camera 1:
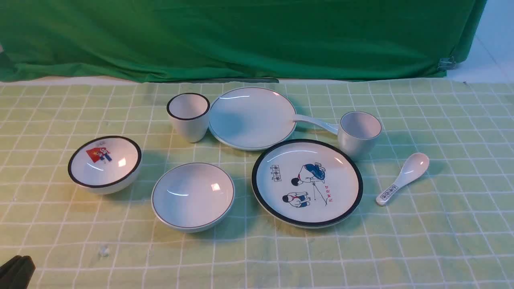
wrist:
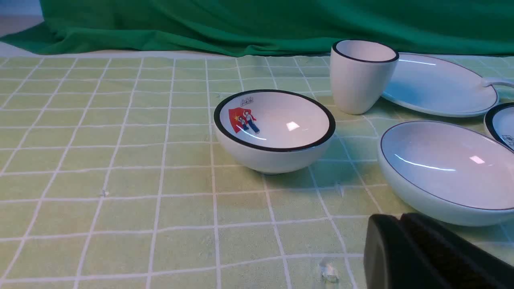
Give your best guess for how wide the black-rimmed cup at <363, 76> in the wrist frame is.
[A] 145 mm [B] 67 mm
B
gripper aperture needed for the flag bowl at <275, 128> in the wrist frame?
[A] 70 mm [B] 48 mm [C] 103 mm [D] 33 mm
C
